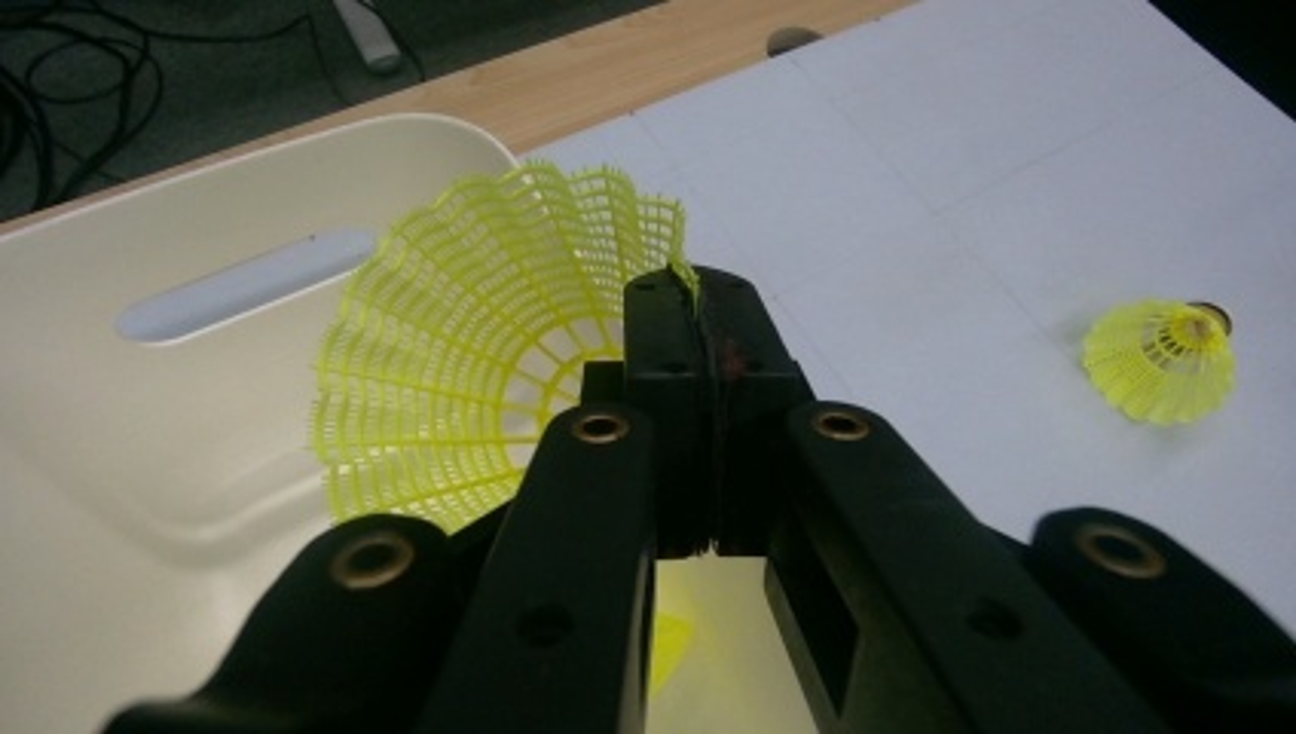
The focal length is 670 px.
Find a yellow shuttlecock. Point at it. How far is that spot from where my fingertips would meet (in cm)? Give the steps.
Where the fingertips would meet: pixel (677, 338), depth ≈ 10.8 cm
Yellow shuttlecock: pixel (1159, 356), depth ≈ 35.6 cm
Forward = object depth - fingertip depth = 35.6 - 10.8 = 24.8 cm
Right of the fingertips ≈ 27.2 cm
Down from the fingertips ≈ -0.2 cm
Straight-line distance = sqrt(forward^2 + right^2 + down^2) = sqrt(24.8^2 + 27.2^2 + (-0.2)^2) = 36.8 cm
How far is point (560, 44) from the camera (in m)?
0.46
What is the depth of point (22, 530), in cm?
20.9
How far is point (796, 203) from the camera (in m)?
0.39
